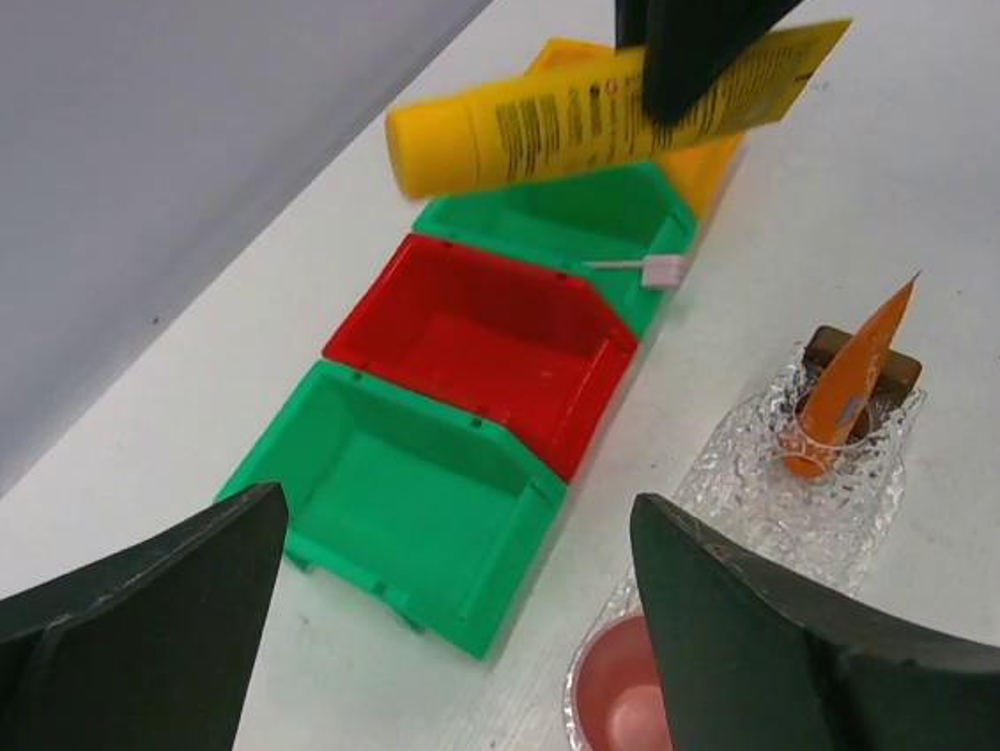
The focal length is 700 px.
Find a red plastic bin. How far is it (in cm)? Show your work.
Pixel: (519, 346)
Opposite edges: (376, 279), (609, 399)
Size in pixels = sqrt((609 - 376)**2 + (399 - 279)**2) = 262 px
True size ~ 18.0 cm
Depth = focal length * true size / size in pixels = 700 * 18.0 / 262 = 48.1 cm
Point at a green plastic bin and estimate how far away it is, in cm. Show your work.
Pixel: (416, 498)
Opposite edges: (269, 427), (530, 566)
Size in pixels = sqrt((530 - 269)**2 + (566 - 427)**2) = 296 px
True size ~ 18.4 cm
Depth = focal length * true size / size in pixels = 700 * 18.4 / 296 = 43.5 cm
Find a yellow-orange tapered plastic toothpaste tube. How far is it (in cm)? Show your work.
Pixel: (565, 121)
Opposite edges: (610, 55), (637, 160)
Size in pixels = sqrt((637 - 610)**2 + (160 - 55)**2) = 108 px
True size ~ 3.3 cm
Depth = focal length * true size / size in pixels = 700 * 3.3 / 108 = 21.4 cm
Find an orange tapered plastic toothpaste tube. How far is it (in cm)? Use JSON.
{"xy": [845, 387], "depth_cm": 34.3}
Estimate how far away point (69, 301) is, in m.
0.572
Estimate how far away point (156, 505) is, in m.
0.516
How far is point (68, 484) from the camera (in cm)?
53.9
